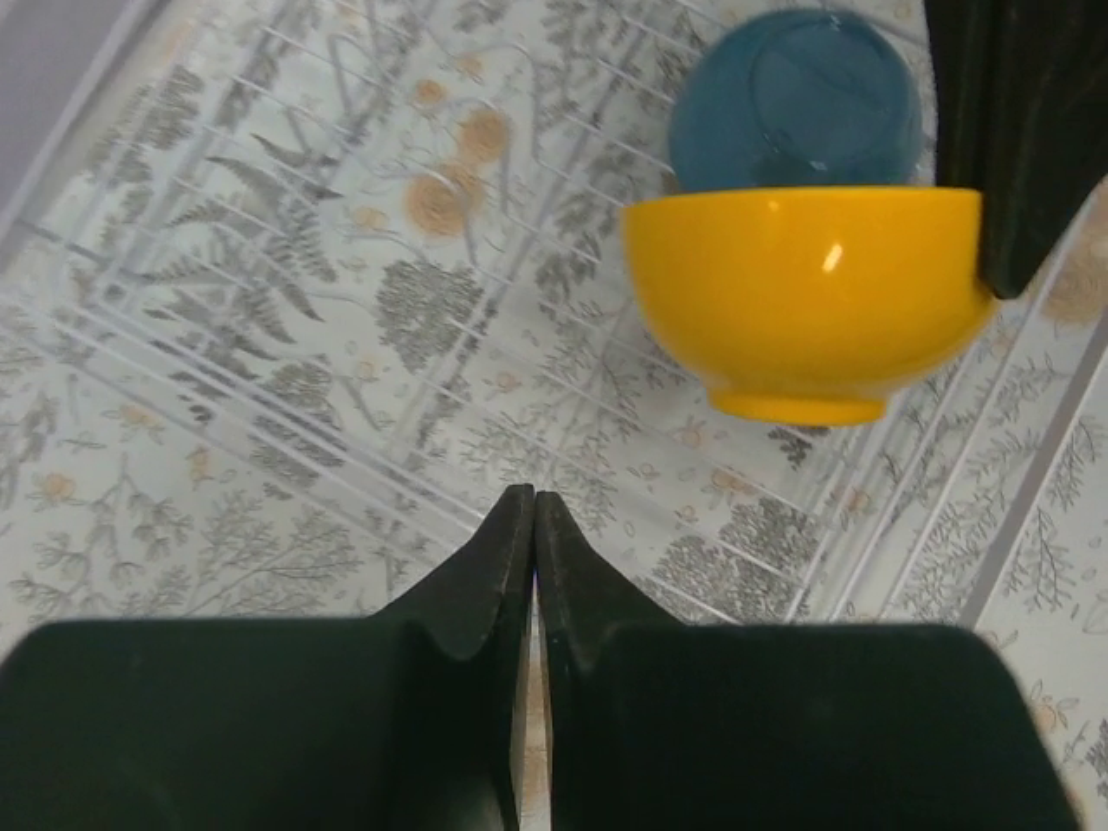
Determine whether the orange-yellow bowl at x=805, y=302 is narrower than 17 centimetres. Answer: Yes.
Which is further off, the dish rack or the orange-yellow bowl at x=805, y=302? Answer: The dish rack.
